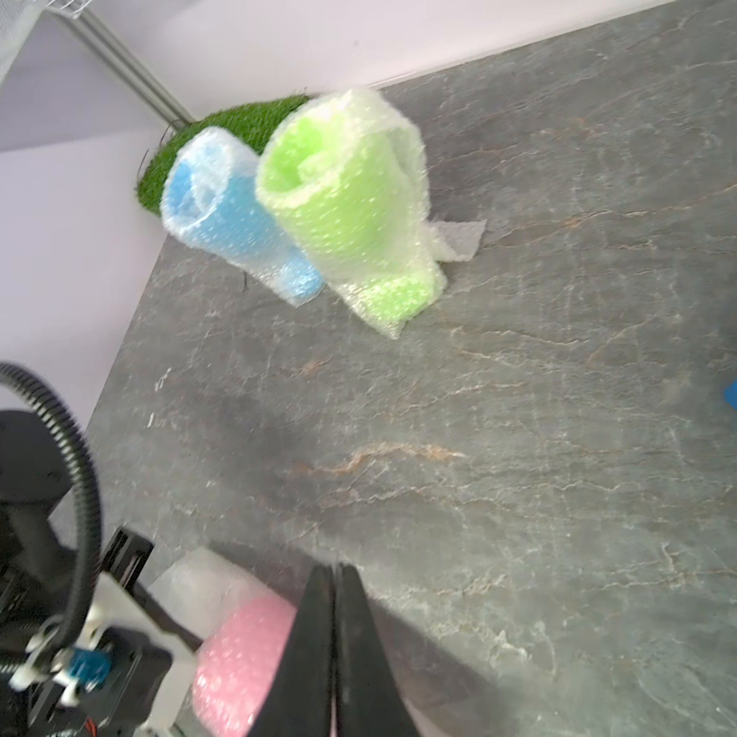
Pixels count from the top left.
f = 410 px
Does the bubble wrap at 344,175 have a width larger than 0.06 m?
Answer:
Yes
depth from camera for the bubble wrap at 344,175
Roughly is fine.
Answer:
26 cm
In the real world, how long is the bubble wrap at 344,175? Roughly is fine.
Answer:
18 cm
